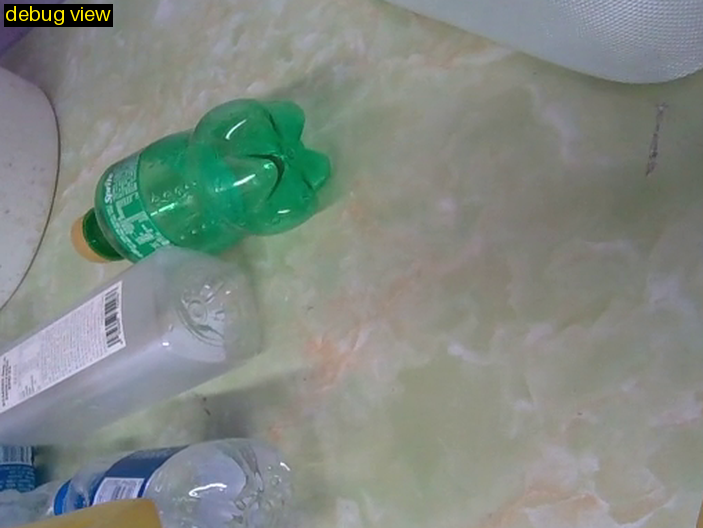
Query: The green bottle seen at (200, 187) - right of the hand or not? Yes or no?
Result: no
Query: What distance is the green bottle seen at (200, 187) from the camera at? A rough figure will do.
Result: 235 millimetres
